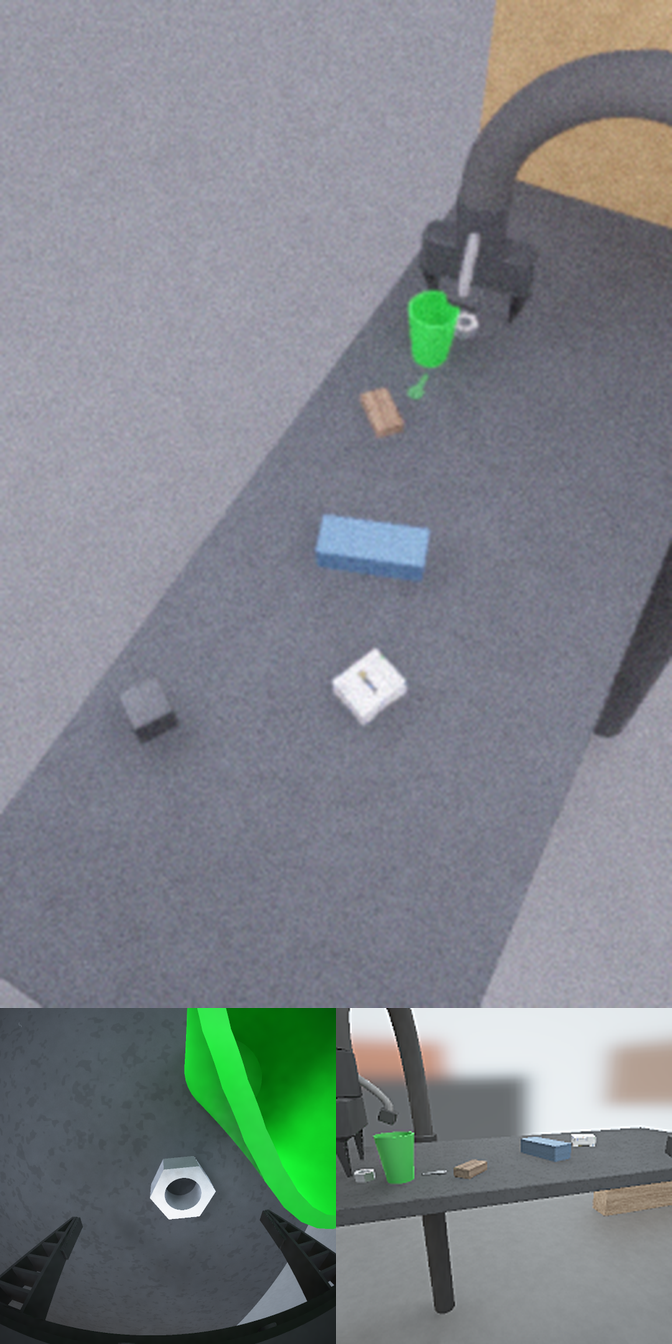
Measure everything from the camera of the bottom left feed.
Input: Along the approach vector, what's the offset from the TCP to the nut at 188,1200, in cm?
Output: about 1.7cm
